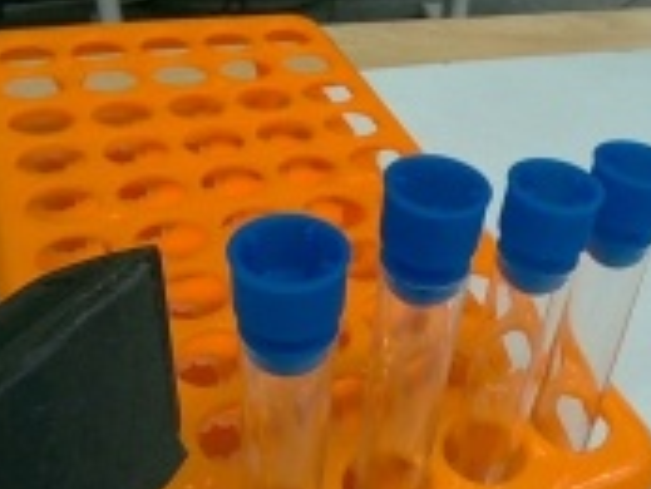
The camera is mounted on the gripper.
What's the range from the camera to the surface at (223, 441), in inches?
Maybe 7.1 inches.
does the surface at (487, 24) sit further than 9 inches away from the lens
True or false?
True
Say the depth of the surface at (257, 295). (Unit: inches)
4.3 inches, roughly.
